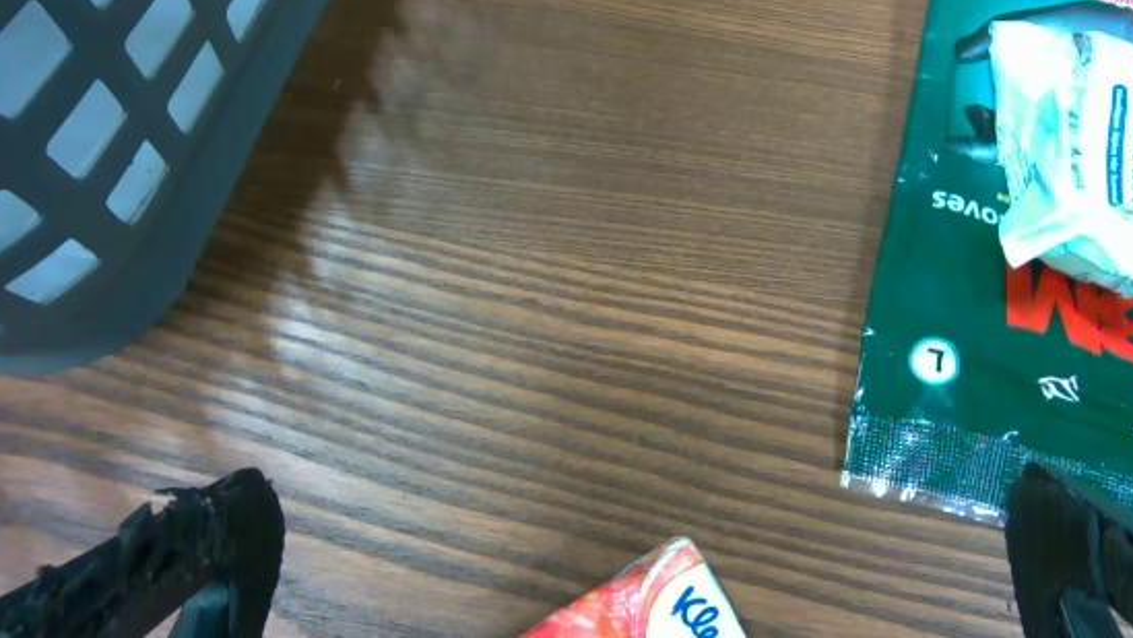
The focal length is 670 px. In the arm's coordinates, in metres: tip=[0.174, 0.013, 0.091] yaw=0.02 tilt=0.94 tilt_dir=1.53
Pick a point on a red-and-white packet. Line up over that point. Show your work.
Red-and-white packet: at (661, 599)
Going straight down, the gripper lands at: (623, 562)
Error right in the image ~ 0.010 m
Error up in the image ~ -0.010 m
Image right, in the arm's axes = (cos(yaw), sin(yaw)) = (cos(0.02), sin(0.02)) = (1.000, 0.020)
Image up, in the arm's axes = (-sin(yaw), cos(yaw)) = (-0.020, 1.000)
Move = error right * image right + error up * image up = 0.010 * (1.000, 0.020) + (-0.010) * (-0.020, 1.000) = (0.010, -0.010) m
New position = tip + move = (0.174, 0.013) + (0.010, -0.010) = (0.184, 0.003) m
Length of the move = sqrt(0.010**2 + (-0.010)**2) = 0.014 m
Lined up already (within 0.02 m)? 0.014 < 0.02, so yes
